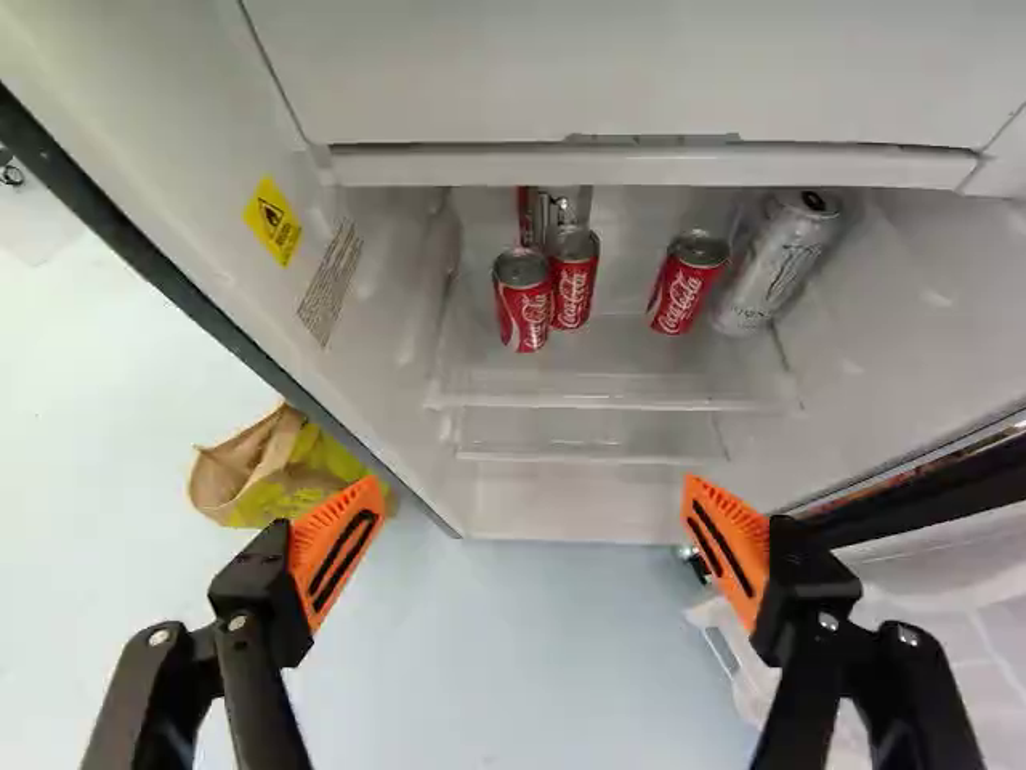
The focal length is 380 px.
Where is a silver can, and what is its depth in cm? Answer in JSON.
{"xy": [799, 225], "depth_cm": 31.4}
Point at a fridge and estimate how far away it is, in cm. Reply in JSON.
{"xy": [390, 124], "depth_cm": 17.3}
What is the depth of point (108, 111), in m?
0.103
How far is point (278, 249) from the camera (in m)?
0.179
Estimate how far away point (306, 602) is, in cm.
12.2
